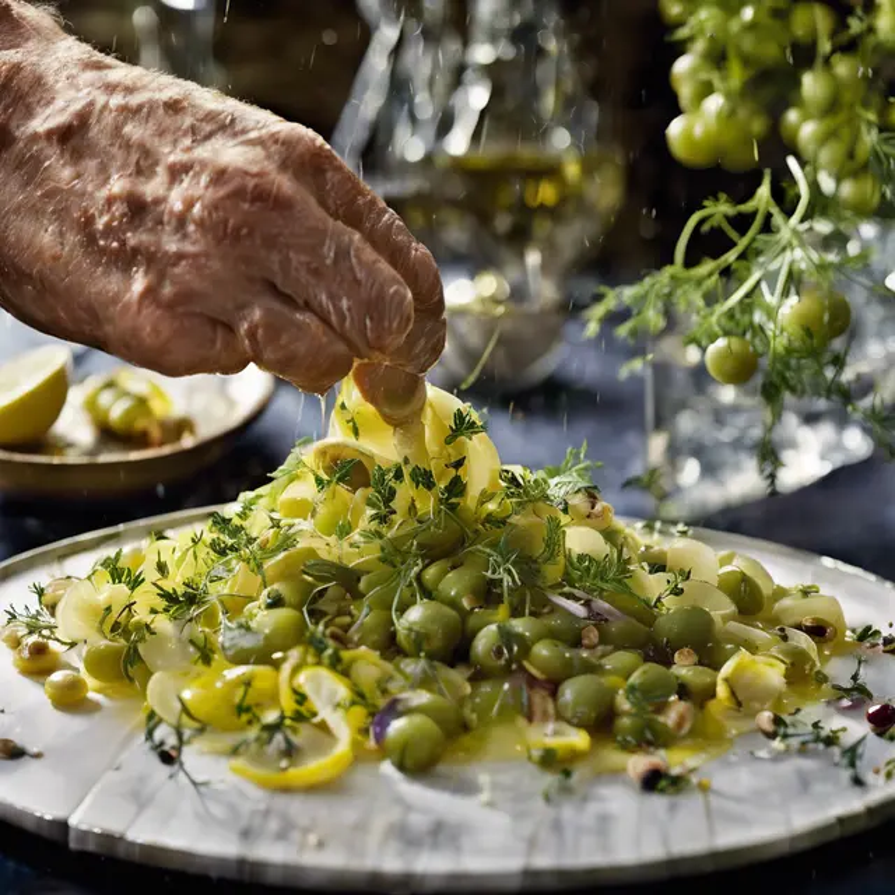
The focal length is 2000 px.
**Question:** Is the green fruit at 430,631 more than 40 centimetres from where the picture was taken? Yes or no?
**Answer:** Yes

**Question:** what is distance between the green fruit at 430,631 and the green olive at 265,636
**Answer:** 6 centimetres

**Question:** What's the camera depth reading for the green olive at 265,636?
**Answer:** 67 centimetres

**Question:** If I drew a straight line from the lemon slice at 302,765 to point 863,765, how long would it be?
**Answer:** 18 centimetres

